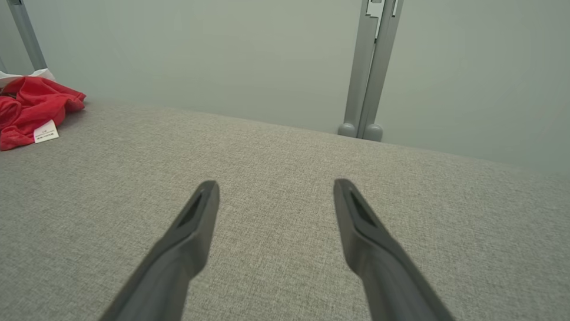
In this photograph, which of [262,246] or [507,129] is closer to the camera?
[262,246]

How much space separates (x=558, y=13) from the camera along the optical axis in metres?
0.440

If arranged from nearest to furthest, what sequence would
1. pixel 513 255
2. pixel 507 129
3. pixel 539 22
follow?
pixel 513 255
pixel 539 22
pixel 507 129

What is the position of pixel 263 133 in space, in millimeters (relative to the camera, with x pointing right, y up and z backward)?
(-26, 32, -344)

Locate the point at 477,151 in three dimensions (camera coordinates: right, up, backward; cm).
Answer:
(38.6, 1.8, -60.2)

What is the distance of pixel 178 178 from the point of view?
10.07 inches

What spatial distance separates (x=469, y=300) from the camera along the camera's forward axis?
0.175m

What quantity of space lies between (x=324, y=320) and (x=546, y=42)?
565mm

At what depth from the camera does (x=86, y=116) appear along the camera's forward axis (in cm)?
36.0

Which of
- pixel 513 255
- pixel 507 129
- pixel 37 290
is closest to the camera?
pixel 37 290

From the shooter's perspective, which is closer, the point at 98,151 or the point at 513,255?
the point at 513,255

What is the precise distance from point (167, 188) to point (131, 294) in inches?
7.63

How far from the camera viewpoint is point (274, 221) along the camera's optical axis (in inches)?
8.64

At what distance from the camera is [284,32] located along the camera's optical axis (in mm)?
577

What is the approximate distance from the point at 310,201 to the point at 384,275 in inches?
6.59

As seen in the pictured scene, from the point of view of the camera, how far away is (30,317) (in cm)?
14.8

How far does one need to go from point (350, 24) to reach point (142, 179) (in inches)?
18.31

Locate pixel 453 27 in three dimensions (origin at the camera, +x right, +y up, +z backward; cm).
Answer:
(28.2, 22.3, -49.8)

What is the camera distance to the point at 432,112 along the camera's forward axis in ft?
1.918

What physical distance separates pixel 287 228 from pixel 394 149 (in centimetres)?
17.9

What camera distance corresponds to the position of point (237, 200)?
0.769 feet

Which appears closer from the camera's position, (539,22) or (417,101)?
(539,22)

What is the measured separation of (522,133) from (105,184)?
68.0 cm
